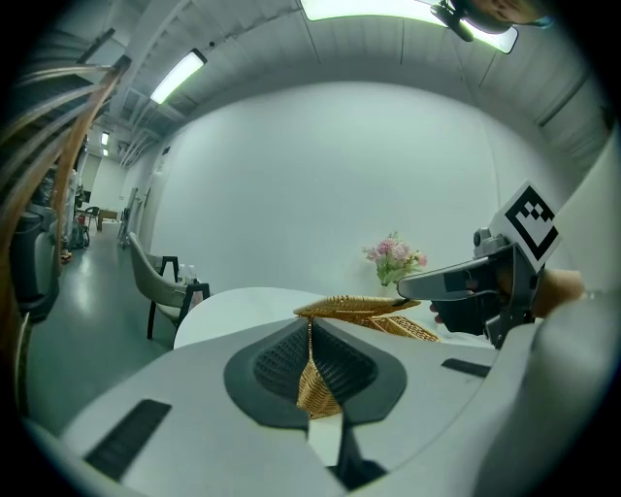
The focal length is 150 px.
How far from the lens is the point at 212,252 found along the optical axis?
952mm

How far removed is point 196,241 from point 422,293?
1.380 m

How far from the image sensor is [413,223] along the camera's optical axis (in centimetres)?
59.3

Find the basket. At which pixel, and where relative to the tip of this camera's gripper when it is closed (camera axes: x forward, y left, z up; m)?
(416, 329), offset (0.188, -0.263, -0.156)

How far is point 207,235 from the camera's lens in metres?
0.983

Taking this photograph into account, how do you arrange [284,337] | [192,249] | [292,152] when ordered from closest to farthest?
1. [284,337]
2. [292,152]
3. [192,249]

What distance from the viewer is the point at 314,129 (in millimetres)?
774

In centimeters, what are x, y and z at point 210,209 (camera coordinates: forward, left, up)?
(99.4, 77.6, 29.8)

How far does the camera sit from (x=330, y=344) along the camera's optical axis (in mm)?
82

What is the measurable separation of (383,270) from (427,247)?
268 millimetres

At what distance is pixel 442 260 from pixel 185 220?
187.3 cm

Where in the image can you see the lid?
[354, 308]

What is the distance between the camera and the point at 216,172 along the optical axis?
1.012 metres

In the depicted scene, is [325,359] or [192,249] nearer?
[325,359]

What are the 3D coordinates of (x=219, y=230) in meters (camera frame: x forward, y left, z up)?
(0.939, 0.637, 0.120)

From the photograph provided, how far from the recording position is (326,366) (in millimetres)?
83

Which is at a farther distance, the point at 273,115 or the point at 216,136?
the point at 216,136

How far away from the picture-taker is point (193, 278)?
826 mm

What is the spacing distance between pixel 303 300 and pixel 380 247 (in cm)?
34.9
